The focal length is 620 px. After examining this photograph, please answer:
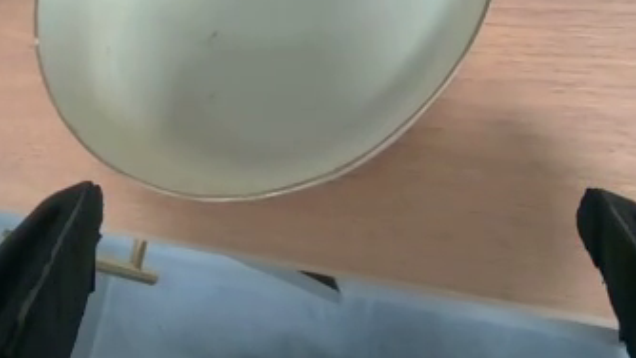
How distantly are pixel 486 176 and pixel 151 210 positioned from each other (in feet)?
0.396

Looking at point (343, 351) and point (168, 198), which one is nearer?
point (168, 198)

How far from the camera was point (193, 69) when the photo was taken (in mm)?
236

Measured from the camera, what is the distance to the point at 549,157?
204mm

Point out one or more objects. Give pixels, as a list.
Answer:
- shallow bowl [261,19]

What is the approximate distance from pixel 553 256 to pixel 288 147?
0.094m

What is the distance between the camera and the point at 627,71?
0.208 m

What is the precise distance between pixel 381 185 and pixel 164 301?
2.952ft

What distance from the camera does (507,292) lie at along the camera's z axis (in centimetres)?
19.0

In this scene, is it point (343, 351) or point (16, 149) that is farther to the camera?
point (343, 351)

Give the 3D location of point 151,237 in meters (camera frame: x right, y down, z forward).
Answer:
(-0.061, 0.022, 0.227)

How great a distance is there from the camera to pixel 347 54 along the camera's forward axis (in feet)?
0.742

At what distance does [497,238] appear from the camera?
198 mm

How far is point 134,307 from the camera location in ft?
3.457

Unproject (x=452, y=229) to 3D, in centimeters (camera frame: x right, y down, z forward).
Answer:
(4.4, 1.7, 20.2)

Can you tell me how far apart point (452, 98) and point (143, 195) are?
118 millimetres

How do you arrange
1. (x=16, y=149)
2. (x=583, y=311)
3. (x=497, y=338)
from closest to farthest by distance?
(x=583, y=311) → (x=16, y=149) → (x=497, y=338)

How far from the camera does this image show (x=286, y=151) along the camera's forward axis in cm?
21.9
